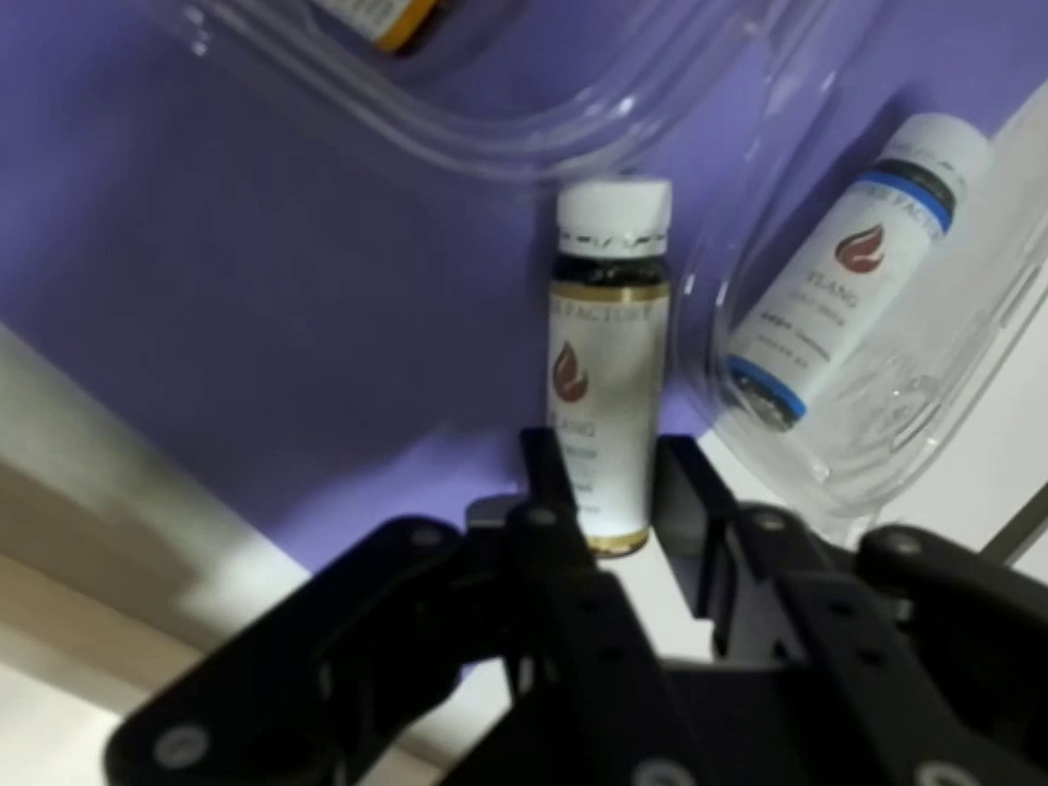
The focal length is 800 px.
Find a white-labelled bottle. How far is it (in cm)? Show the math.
Pixel: (609, 338)
Edges: (547, 366), (665, 369)
Size in the image = √((665 − 547)² + (369 − 366)²) = 118 px
Actual size ≈ 2.3 cm
Distance = focal length × actual size ÷ size in the image = 800 × 2.3 ÷ 118 = 15.6 cm
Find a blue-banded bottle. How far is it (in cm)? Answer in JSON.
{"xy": [855, 268], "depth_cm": 17.7}
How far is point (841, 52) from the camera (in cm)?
18.4
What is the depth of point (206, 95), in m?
0.134
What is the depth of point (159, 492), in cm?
15.2
